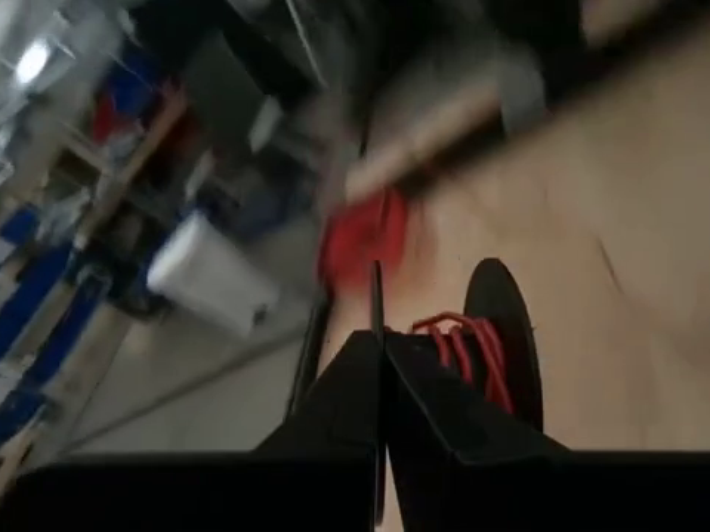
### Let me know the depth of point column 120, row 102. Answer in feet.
14.2

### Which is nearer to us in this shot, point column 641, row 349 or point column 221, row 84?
point column 641, row 349

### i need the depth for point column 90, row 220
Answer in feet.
10.9

